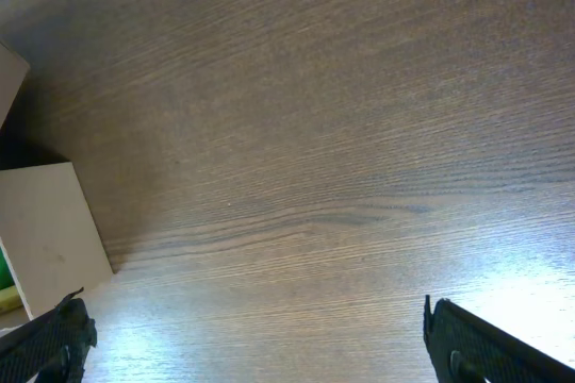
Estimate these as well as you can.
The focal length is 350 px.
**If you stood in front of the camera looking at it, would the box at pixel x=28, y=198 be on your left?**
No

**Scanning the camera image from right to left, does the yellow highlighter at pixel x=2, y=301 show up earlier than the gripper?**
No

